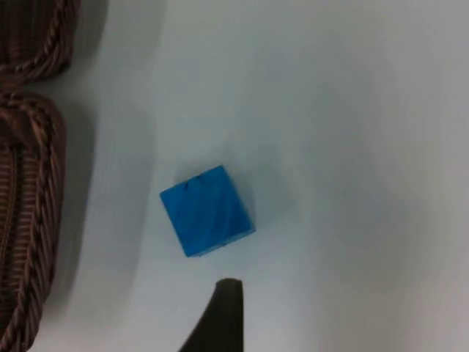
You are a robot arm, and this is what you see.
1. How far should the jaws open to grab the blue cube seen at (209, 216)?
Approx. 0.048m.
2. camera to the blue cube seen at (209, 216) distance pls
Approx. 0.302m.
